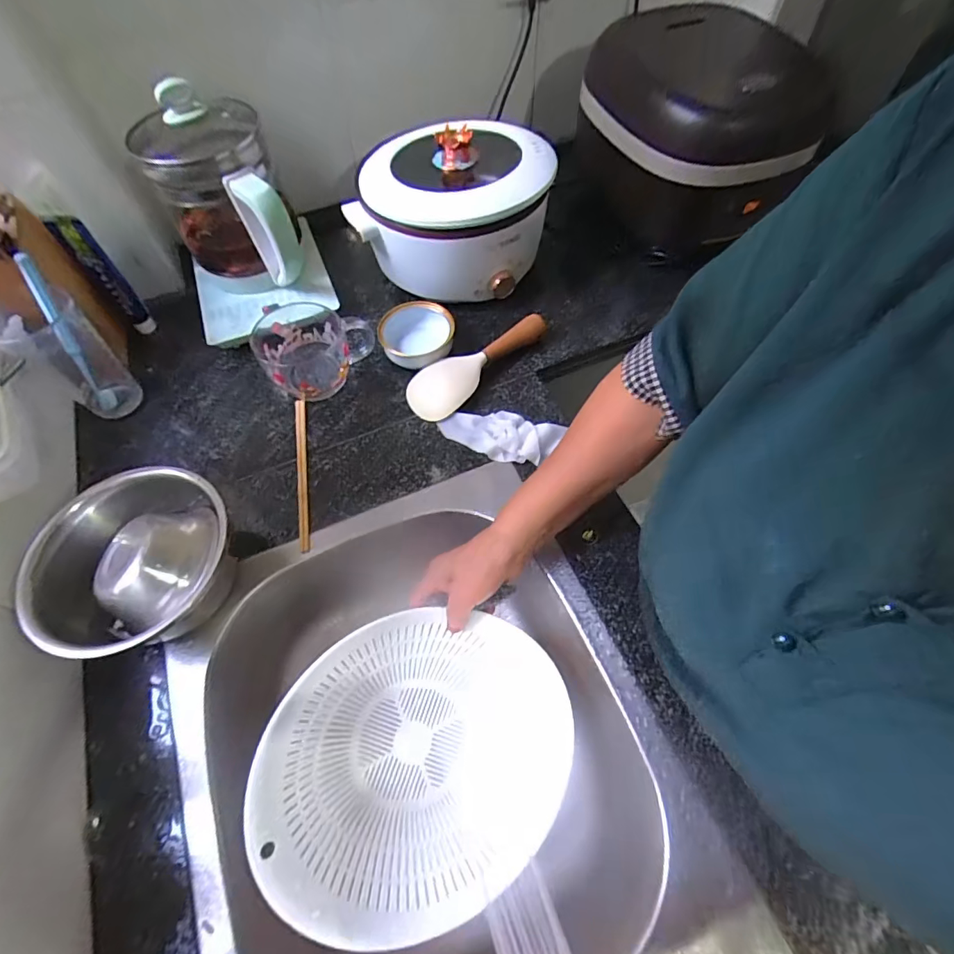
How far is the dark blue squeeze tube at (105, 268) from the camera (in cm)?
62.0
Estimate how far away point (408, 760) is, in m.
0.39
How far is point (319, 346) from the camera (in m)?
0.57
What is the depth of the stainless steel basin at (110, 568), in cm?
45.3
